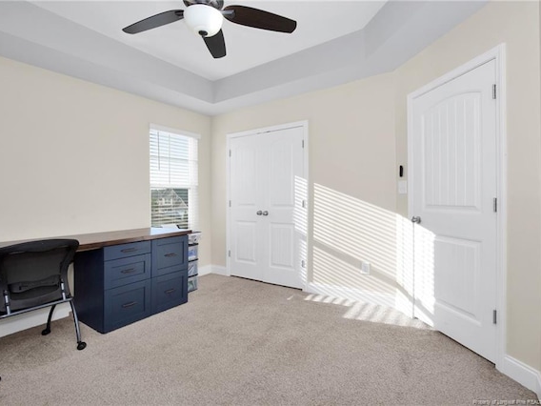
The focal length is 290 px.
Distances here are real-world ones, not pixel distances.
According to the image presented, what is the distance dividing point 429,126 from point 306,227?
68.3 inches

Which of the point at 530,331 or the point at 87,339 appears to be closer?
the point at 530,331

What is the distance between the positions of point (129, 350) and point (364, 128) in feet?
9.90

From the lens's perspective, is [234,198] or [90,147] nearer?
[90,147]

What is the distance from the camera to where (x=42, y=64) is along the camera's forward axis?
265 centimetres

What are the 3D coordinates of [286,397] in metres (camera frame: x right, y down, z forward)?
(0.09, 1.12, 1.67)

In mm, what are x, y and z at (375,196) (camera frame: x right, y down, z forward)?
(1123, -67, 3096)

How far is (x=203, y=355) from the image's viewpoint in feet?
6.97

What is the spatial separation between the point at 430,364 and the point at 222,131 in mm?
3733

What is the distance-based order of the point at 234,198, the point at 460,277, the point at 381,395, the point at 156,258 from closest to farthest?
the point at 381,395 → the point at 460,277 → the point at 156,258 → the point at 234,198

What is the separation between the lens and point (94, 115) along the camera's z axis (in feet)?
10.3

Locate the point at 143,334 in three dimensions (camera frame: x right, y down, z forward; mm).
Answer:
(-1079, 1117, 2455)

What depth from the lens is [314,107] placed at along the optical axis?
139 inches

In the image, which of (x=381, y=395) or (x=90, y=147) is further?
(x=90, y=147)

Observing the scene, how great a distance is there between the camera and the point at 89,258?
264 cm

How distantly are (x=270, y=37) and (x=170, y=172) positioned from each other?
216 centimetres

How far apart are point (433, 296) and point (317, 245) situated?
136 cm

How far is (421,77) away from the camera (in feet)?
8.48

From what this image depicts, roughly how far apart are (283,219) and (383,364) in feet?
6.89

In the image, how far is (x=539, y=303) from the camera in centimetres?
166

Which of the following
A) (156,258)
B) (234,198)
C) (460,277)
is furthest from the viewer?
(234,198)

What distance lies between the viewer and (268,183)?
12.9ft

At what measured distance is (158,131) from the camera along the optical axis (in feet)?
12.5
